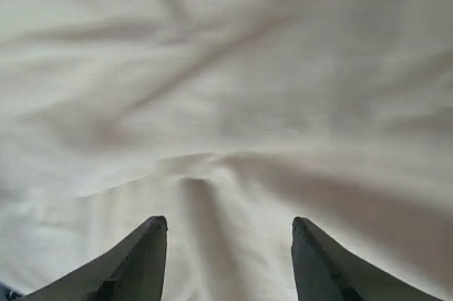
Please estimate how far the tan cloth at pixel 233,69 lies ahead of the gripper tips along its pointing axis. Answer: 77 mm
